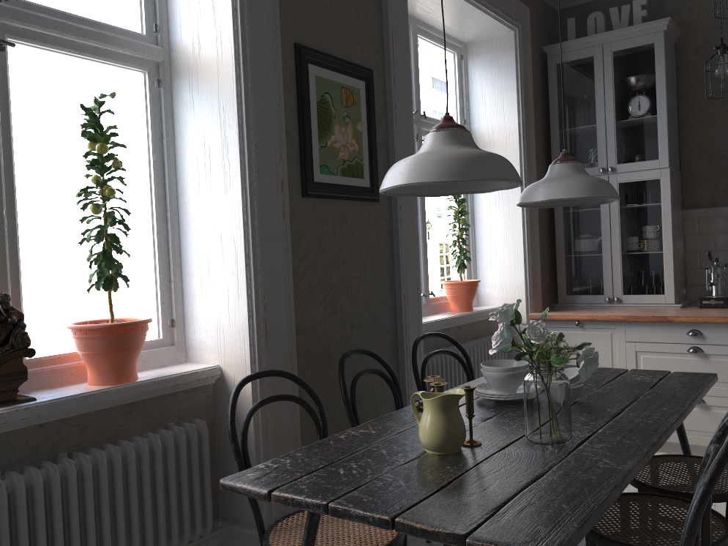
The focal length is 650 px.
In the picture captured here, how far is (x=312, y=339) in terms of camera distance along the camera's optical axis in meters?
2.65

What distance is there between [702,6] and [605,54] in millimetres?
755

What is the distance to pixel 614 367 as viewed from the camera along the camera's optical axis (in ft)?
13.2

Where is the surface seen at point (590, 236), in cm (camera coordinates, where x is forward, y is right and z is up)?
(453, 161, 26)

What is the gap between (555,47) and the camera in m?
4.60

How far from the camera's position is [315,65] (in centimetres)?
269

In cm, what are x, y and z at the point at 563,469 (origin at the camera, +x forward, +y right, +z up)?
(162, 50, -50)

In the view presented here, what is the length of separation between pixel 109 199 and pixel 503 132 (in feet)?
9.61

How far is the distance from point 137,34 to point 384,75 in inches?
44.7

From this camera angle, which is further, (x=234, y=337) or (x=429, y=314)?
(x=429, y=314)

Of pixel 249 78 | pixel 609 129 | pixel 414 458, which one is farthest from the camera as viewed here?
pixel 609 129

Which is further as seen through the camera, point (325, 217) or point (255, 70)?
point (325, 217)

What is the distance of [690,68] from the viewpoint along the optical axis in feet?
14.6

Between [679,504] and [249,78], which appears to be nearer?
[679,504]

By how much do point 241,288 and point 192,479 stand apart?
693 millimetres

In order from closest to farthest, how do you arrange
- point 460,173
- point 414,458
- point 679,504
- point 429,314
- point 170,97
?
1. point 460,173
2. point 414,458
3. point 679,504
4. point 170,97
5. point 429,314

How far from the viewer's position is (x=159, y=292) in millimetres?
2557

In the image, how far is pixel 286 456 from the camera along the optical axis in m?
1.87

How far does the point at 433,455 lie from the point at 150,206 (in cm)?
150

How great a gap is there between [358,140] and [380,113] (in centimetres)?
25

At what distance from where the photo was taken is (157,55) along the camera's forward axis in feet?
8.31

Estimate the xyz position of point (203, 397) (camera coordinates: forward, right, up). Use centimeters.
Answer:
(248, -61, -47)

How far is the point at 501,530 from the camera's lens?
1.28 metres
